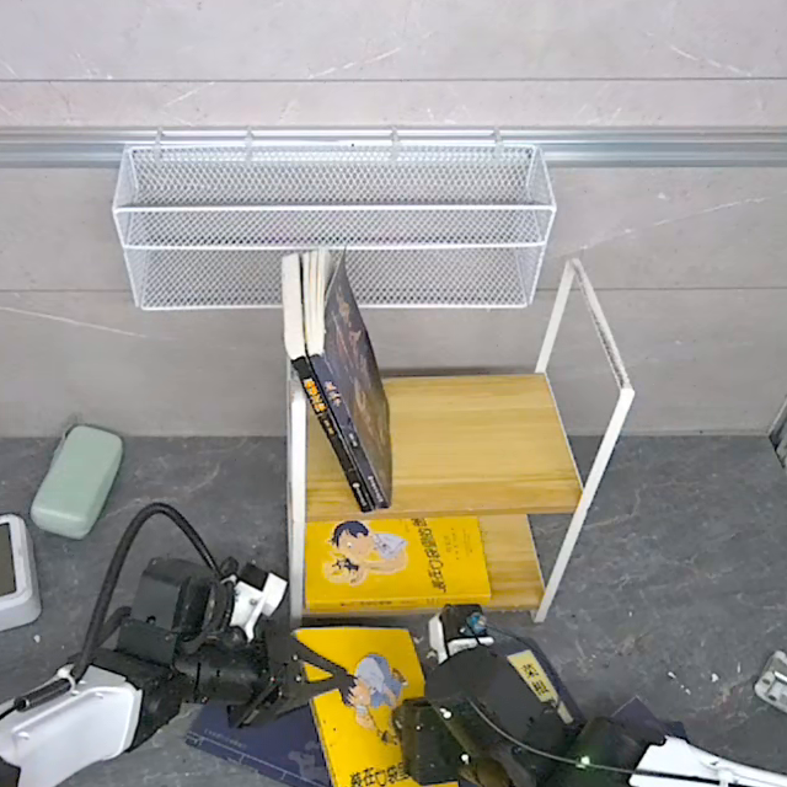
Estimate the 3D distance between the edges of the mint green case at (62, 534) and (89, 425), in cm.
17.8
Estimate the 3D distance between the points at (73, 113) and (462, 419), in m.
0.52
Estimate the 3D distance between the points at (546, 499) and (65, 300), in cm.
62.6
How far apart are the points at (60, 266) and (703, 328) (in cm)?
80.3
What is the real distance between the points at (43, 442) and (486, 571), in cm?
62.7
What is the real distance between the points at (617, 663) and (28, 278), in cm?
82.6
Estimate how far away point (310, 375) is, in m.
0.74
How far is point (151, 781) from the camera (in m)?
0.93
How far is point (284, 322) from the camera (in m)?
0.76
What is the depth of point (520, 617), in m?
1.05
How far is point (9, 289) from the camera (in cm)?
109.2
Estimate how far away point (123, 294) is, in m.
0.95
